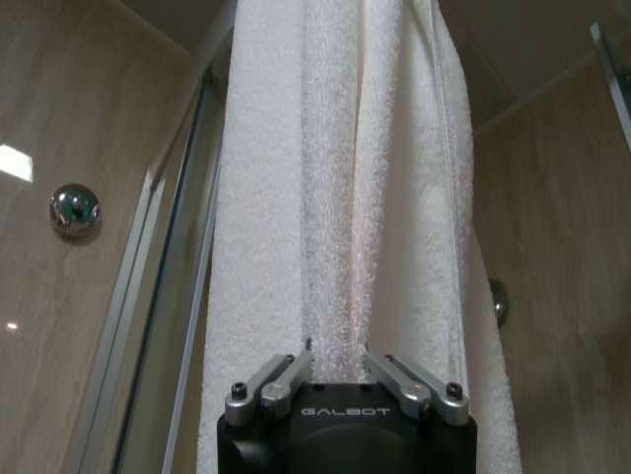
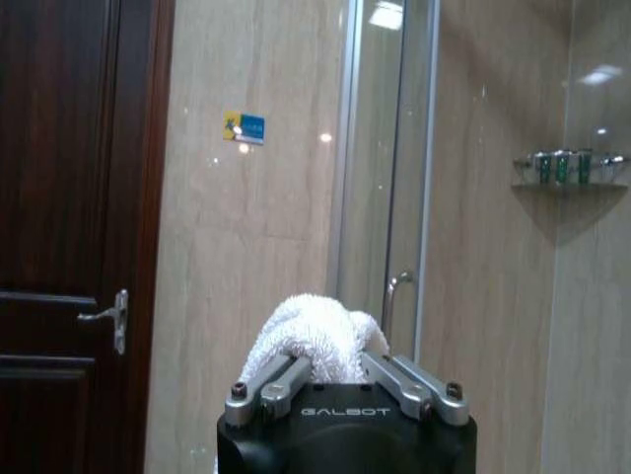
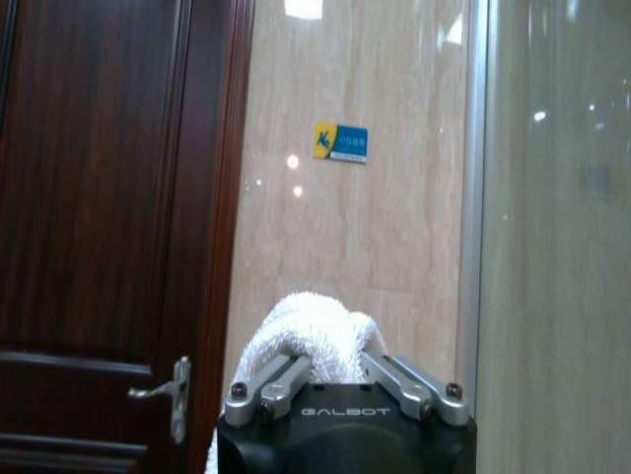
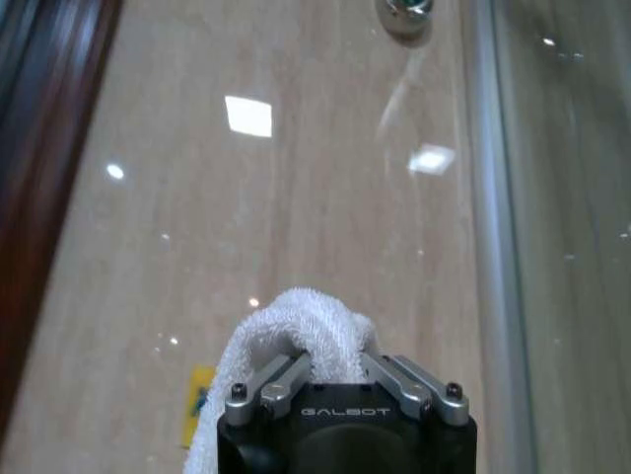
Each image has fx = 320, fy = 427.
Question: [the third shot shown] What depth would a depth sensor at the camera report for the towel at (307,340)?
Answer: Around 6.5 in.

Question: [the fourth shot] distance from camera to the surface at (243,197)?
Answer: I'd estimate 16.1 in.

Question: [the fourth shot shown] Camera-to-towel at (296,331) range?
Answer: 6.7 in from the camera.

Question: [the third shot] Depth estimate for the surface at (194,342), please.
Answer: Looks like 30.8 in.

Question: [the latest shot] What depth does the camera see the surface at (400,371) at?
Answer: About 5.9 in.

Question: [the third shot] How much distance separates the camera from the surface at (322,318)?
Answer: Around 6.8 in.

